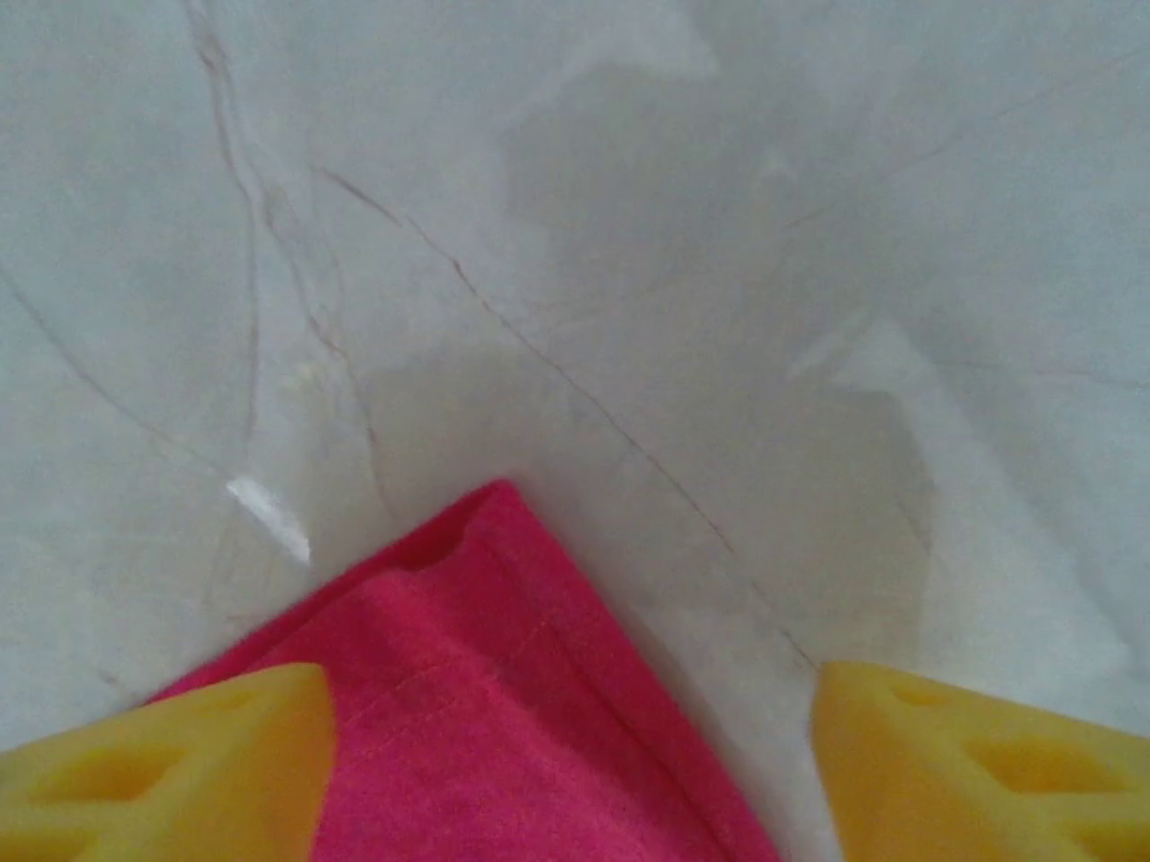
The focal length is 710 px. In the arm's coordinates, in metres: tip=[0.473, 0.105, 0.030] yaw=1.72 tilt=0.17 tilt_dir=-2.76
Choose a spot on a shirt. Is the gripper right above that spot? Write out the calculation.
Shirt: at (521, 719)
Spot straight below the gripper: (571, 688)
Gap right in the picture ≈ -0.007 m
Gap up in the picture ≈ -0.004 m
Picture right, in the arm's axes = (cos(yaw), sin(yaw)) = (cos(1.72), sin(1.72)) = (-0.149, 0.989)
Picture up, in the arm's axes = (-sin(yaw), cos(yaw)) = (-0.989, -0.149)
Move = gap right · picture right + gap up · picture up = -0.007 · (-0.149, 0.989) + (-0.004) · (-0.989, -0.149) = (0.005, -0.006) m
Goal = tip + move = (0.473, 0.105) + (0.005, -0.006) = (0.478, 0.099) m
Length of the move = √(0.005² + (-0.006)²) = 0.008 m
Lined up (within 0.02 m)? 0.008 < 0.02, so yes
